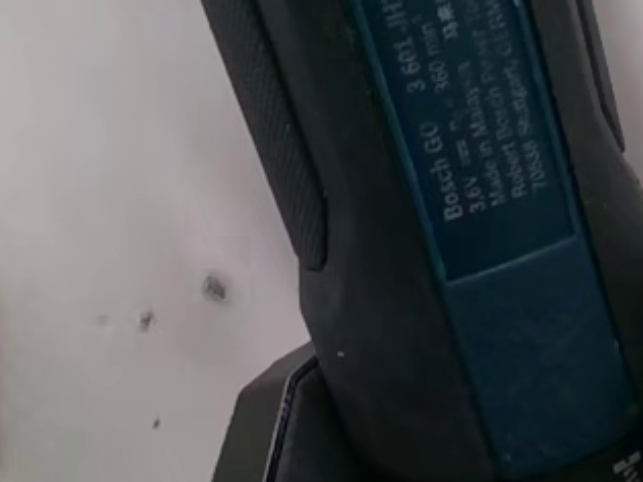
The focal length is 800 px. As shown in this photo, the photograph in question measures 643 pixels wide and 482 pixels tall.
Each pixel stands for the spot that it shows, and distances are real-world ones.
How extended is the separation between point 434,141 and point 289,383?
30 millimetres

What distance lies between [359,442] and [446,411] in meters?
0.011

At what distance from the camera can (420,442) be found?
0.072 meters

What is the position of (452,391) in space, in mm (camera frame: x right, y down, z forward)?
(11, 13, 69)

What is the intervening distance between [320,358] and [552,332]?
0.023m

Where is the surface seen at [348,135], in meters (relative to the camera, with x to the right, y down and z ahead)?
(0.002, -0.009, 0.066)

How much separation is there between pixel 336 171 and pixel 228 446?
2.9cm

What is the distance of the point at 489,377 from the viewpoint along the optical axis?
6.8 cm

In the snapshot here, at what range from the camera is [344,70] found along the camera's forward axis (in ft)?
0.213

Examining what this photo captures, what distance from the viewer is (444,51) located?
0.063 meters

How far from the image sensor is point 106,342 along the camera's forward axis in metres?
0.127

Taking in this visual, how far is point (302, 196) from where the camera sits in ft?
0.234

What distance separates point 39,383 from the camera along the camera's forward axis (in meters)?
0.133

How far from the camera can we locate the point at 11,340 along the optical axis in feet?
0.437

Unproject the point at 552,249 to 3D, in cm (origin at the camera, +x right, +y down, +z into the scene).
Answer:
(2.0, 0.1, 6.7)

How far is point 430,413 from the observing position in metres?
0.070
